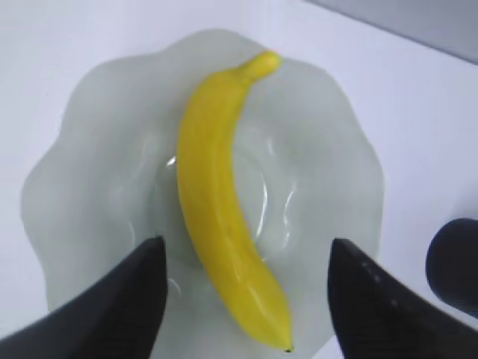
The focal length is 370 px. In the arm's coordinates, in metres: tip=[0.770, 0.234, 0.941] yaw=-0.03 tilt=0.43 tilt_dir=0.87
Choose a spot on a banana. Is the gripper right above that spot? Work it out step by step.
Banana: pixel (224, 202)
Where the gripper would land: (191, 213)
Offset right in the image: about 0.022 m
Offset up in the image: about 0.008 m
Image right, in the arm's axes = (cos(yaw), sin(yaw)) = (cos(-0.03), sin(-0.03)) = (1.000, -0.030)
Image up, in the arm's axes = (-sin(yaw), cos(yaw)) = (0.030, 1.000)
Move = offset right * image right + offset up * image up = 0.022 * (1.000, -0.030) + 0.008 * (0.030, 1.000) = (0.022, 0.007) m
Target = tip + move = (0.770, 0.234) + (0.022, 0.007) = (0.792, 0.241) m
Distance to move = sqrt(0.022^2 + 0.007^2) = 0.023 m
Lined up (within 0.02 m)? 0.023 >= 0.02, so no
